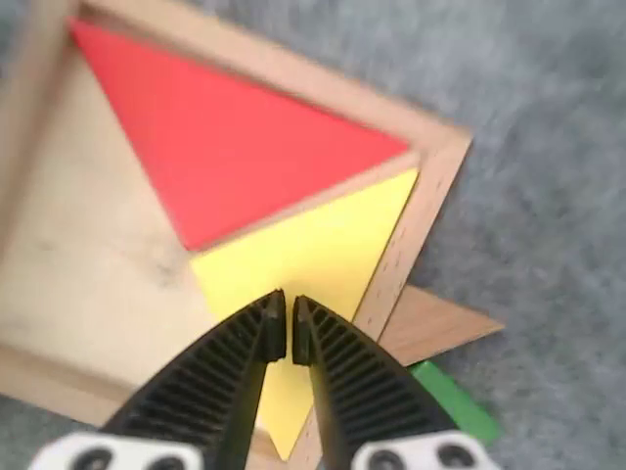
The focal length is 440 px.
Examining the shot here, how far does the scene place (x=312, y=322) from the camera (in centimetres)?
10.9

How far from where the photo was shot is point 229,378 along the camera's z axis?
0.092m

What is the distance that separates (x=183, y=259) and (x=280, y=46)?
68 mm

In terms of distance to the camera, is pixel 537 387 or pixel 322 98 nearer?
pixel 322 98

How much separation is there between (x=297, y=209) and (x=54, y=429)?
0.106 m

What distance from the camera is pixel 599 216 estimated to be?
0.445ft

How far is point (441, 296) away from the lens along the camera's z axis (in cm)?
13.9

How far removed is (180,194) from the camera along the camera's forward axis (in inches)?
4.75

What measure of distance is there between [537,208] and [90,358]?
0.470 feet

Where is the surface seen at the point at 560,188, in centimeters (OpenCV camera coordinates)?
(7.2, -1.4, 13.4)

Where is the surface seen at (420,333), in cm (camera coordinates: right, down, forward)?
(2.9, 2.9, 13.1)

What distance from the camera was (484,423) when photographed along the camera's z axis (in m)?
0.135

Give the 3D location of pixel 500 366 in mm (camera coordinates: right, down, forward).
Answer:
(57, 42, 143)

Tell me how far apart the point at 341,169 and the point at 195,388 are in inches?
2.61

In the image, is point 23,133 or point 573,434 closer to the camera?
point 23,133

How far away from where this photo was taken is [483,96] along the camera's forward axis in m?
0.130

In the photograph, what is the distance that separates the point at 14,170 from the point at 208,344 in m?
0.079

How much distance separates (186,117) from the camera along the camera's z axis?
0.118 meters

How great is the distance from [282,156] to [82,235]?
6.4 cm

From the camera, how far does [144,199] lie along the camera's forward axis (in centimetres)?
12.9
